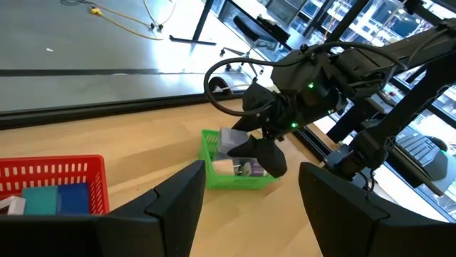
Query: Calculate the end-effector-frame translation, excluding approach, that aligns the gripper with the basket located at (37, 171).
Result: 25.1 centimetres left, 9.0 centimetres down
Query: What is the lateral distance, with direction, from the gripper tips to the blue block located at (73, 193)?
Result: 22.1 centimetres left
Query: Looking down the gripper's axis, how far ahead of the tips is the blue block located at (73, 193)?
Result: Approximately 16.3 centimetres
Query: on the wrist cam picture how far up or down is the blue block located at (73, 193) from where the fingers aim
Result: 12.8 centimetres down
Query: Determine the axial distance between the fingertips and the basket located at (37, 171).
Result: Approximately 15.3 centimetres
